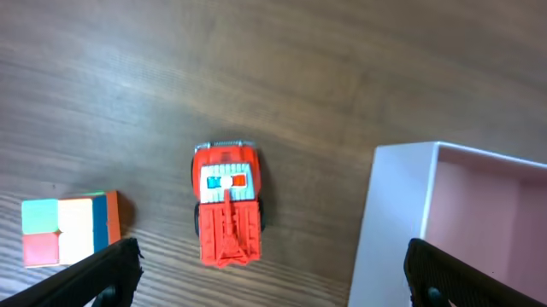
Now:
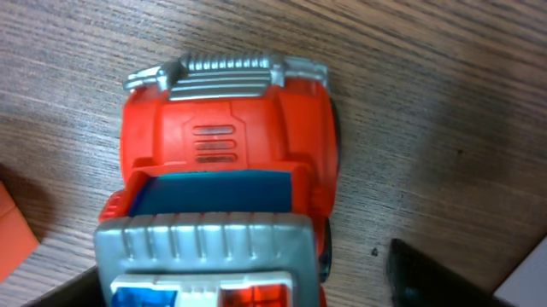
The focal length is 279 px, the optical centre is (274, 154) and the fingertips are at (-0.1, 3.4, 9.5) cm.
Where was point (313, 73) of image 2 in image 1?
[250, 145]
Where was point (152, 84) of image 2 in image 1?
[205, 147]
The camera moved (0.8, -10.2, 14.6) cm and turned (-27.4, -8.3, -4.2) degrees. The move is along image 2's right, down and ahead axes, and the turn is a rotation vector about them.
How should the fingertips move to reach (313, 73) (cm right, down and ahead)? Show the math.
In image 1: (250, 145)
Lens distortion: small
Without the rotation = (250, 145) rotated by (27.4, 8.3, 4.2) degrees = (297, -3)
Parallax in y = -3 - 73 = -76 px
Pixels from centre = -3 - 154 = -157 px
Depth = (focal length * move down - pixels from centre * move ahead) / parallax = (279 * (-10.2) - (-157) * 14.6) / (-76) = (-2845.8 - (-2292.2)) / (-76) = -553.6 / (-76) = 7.3 cm
Right of the camera = (x - centre x) * depth / focal length = (313 - 274) * 7.3 / 279 = 1.0 cm
Down from the camera = (y - centre y) * depth / focal length = (73 - 154) * 7.3 / 279 = -2.1 cm
Offset = (right, down, depth) - fingertips = (1.0, -2.1, 7.3) - (-0.1, 3.4, 9.5) = (1.1, -5.5, -2.2) cm
Is that point where the fingertips would close? no
